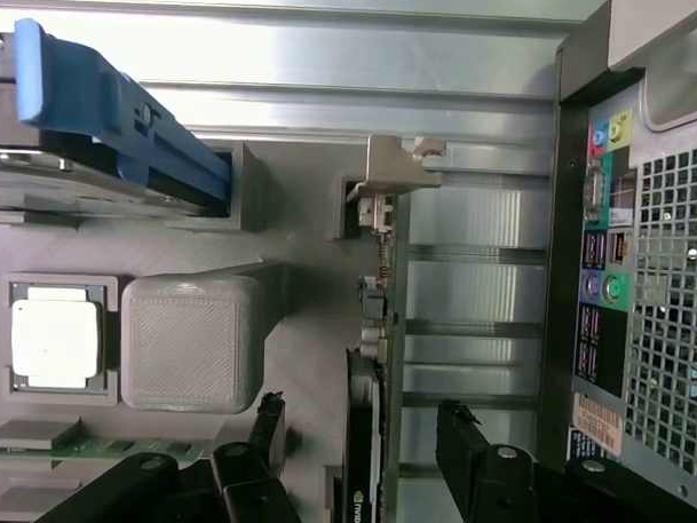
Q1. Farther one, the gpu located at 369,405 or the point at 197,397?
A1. The gpu located at 369,405.

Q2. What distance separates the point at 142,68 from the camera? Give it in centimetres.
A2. Approximately 23.5cm.

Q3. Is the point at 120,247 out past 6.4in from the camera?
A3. Yes.

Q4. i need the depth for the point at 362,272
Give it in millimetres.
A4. Approximately 234mm.

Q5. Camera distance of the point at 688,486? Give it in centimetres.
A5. Approximately 15.3cm.

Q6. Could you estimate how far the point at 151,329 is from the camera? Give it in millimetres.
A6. Approximately 92mm.

